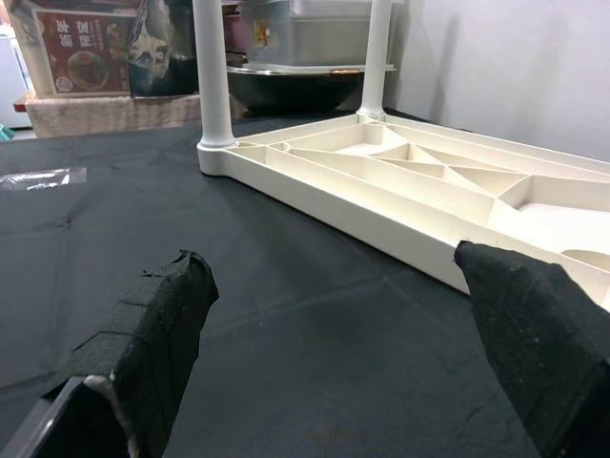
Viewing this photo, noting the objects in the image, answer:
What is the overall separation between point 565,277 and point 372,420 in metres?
0.154

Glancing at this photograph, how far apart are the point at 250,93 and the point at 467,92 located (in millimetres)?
444

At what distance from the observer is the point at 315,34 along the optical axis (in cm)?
77.4

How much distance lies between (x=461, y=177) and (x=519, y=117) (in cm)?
32.3

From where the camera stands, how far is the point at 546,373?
70mm

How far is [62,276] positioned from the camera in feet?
1.001

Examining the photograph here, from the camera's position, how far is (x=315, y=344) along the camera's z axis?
247 mm

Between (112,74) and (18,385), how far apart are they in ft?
3.160

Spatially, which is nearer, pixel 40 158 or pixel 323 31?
pixel 40 158

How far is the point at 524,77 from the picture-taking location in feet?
2.083

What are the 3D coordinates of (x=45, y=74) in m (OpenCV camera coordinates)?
(-0.641, -0.375, 0.949)

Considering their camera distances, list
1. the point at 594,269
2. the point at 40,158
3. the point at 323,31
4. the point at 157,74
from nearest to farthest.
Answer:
the point at 594,269 < the point at 40,158 < the point at 323,31 < the point at 157,74

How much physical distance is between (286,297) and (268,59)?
699 millimetres

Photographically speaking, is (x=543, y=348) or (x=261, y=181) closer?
(x=543, y=348)

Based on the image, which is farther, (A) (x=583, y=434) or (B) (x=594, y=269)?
(B) (x=594, y=269)

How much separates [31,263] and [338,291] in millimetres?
252

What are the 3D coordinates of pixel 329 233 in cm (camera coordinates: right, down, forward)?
(2.1, 0.5, 37.9)

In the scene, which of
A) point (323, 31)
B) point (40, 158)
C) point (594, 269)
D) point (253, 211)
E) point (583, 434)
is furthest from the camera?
point (323, 31)

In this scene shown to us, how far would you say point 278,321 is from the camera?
0.266 metres

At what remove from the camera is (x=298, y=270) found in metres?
0.321

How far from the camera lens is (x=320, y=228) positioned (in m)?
0.389

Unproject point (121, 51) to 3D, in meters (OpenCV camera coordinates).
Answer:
(-0.465, -0.443, 0.968)

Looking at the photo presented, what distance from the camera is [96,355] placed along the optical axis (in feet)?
0.200
